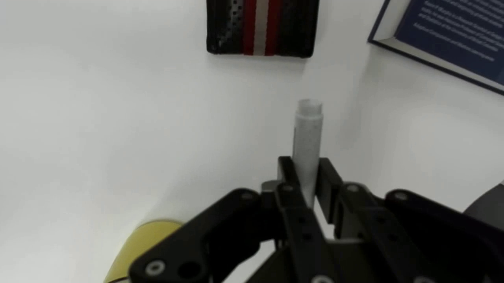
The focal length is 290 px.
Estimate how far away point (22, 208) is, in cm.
28.7
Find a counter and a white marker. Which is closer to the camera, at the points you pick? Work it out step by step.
Counter: pixel (98, 98), depth ~ 25.8 cm
White marker: pixel (308, 135), depth ~ 15.4 cm
Compare the depths: 15.4 < 25.8
Closer to the camera: white marker
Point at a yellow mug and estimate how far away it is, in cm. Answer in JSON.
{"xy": [142, 239], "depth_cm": 27.4}
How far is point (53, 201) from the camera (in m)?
0.288
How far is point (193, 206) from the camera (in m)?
0.305
